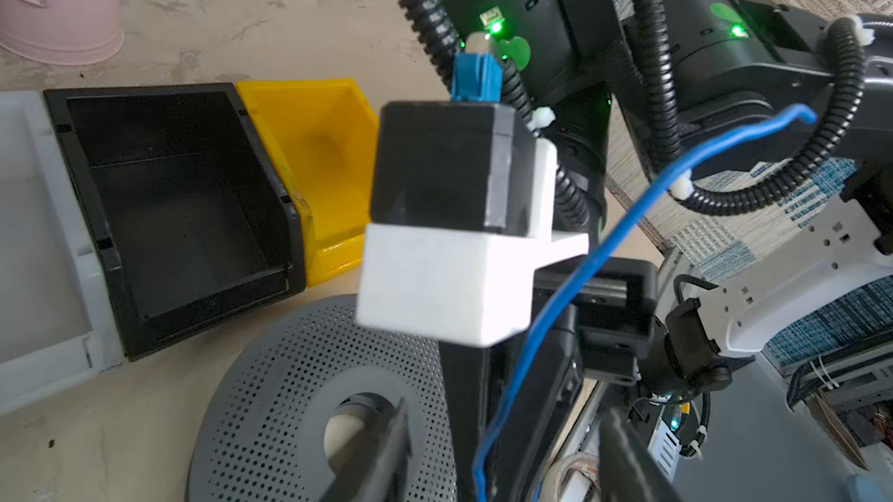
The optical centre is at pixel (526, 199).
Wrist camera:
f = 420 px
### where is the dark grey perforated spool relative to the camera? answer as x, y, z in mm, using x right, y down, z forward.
(-146, 162, 255)

